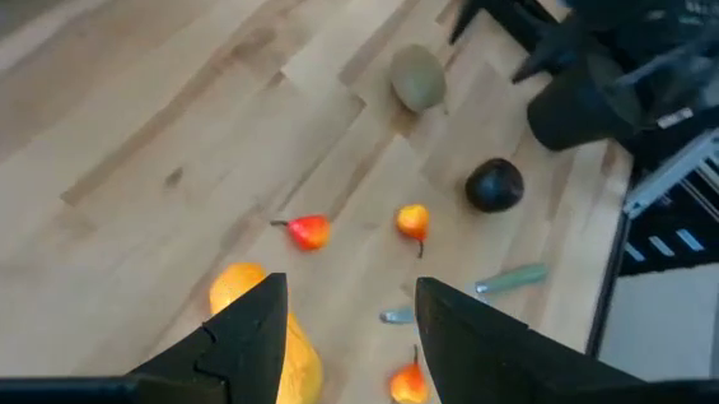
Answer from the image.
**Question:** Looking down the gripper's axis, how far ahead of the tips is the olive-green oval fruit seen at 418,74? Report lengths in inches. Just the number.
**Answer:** 15.2

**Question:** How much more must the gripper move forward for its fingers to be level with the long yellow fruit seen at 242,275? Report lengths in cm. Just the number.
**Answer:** 16.2

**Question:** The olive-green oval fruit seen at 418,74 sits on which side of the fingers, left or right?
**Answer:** right

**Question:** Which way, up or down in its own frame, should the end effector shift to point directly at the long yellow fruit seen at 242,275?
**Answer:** down

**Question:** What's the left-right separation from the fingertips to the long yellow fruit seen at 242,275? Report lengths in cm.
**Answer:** left by 6.2

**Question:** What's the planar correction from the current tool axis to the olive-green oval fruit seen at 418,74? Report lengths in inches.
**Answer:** right by 4.0, up by 2.0

